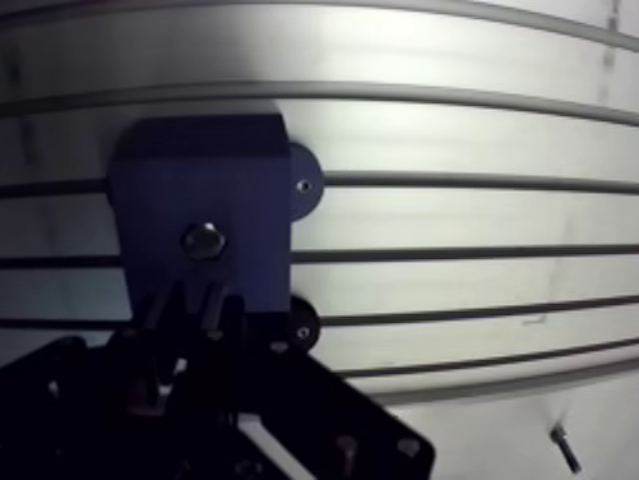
est. distance the surface at <355, 250> to the surface at <427, 327>:
8.3 centimeters
the surface at <427, 327> observed depth:
33.4 centimeters
distance camera to the surface at <634, 230>:
31.7 centimeters
which farther the surface at <560, 153> or the surface at <498, 337>:
the surface at <498, 337>
the surface at <560, 153> distance from the surface at <634, 230>:
10.7 centimeters
the surface at <64, 157> depth value:
24.3 centimeters
